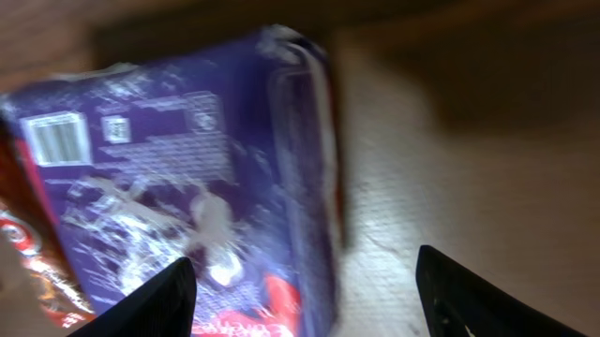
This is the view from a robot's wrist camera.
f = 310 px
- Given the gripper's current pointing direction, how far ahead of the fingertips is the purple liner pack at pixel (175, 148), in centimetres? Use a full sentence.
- Projected onto the approach axis, the distance from the fingertips to the purple liner pack at pixel (175, 148) comes to 3.8 cm.
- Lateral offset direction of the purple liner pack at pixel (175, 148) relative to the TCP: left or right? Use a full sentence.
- With respect to the fingers, the purple liner pack at pixel (175, 148) is located on the left.
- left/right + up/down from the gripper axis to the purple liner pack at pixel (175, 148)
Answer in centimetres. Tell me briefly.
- Go 4.7 cm left and 2.9 cm up.
